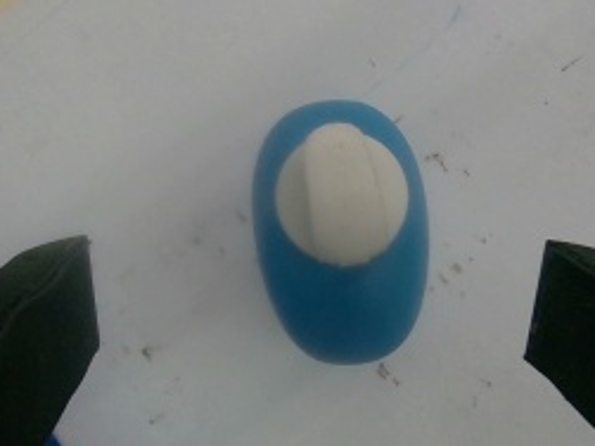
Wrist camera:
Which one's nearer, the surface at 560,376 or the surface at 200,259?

surface at 560,376

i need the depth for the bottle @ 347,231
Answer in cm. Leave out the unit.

12.5

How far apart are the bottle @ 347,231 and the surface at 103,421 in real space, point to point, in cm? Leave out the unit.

26.0

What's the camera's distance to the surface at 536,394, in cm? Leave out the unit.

30.5

